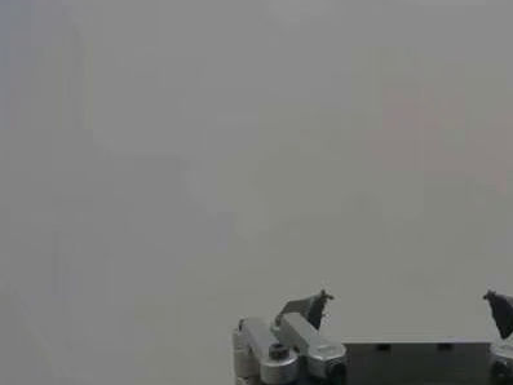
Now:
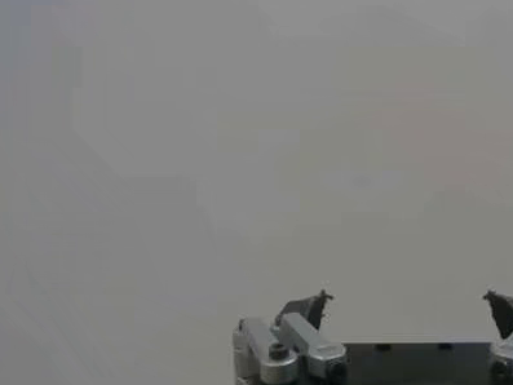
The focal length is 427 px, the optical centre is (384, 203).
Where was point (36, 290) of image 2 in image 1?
[25, 273]
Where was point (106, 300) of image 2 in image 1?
[96, 282]
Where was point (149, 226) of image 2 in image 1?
[138, 207]
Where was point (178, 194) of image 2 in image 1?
[167, 175]
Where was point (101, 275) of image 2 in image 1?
[91, 257]
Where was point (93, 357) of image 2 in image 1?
[85, 339]
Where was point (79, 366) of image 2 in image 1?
[71, 348]
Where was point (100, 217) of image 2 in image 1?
[88, 199]
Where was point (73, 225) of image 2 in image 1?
[60, 207]
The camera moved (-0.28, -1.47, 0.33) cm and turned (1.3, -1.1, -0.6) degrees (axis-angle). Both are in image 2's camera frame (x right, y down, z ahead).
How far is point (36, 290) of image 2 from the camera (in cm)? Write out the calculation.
Same point in image 1: (25, 273)
Lens distortion: too large to triangulate
Estimated depth ≈ 52.1 cm
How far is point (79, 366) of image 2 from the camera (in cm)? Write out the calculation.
Same point in image 1: (71, 348)
Lens distortion: too large to triangulate
Estimated depth ≈ 52.8 cm
